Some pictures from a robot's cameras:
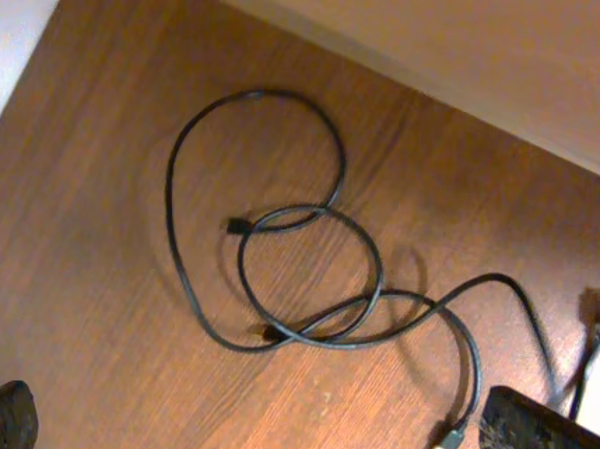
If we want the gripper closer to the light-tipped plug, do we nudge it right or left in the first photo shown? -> right
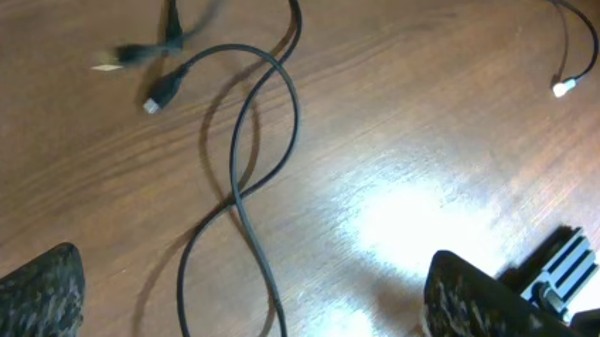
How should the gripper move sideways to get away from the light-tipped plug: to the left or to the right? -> right
